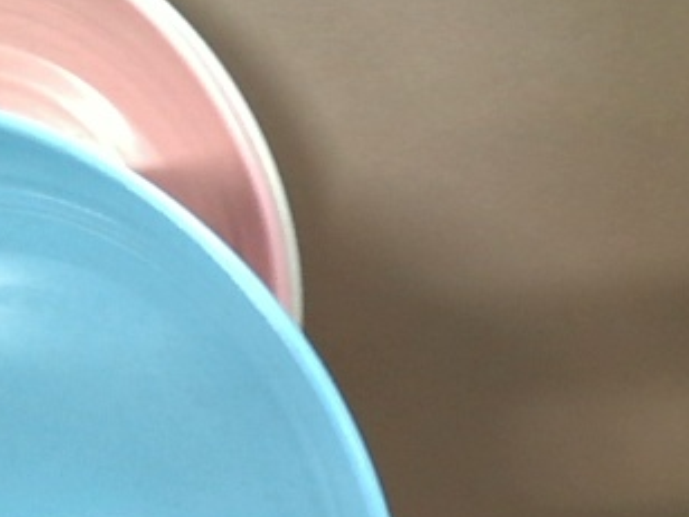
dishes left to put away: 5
(1) Depth of the blue plate at x=10, y=466 from the viewer?
Solution: 0.186 m
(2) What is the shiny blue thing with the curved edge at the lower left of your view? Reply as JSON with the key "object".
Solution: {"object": "plate"}
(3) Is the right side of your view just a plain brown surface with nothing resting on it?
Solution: Yes, the right side shows only a bare brown surface.
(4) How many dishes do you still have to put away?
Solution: 5 dishes
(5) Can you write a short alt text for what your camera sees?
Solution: A blue dish overlaps a pink one with a pale rim, in front of a plain brown surface.
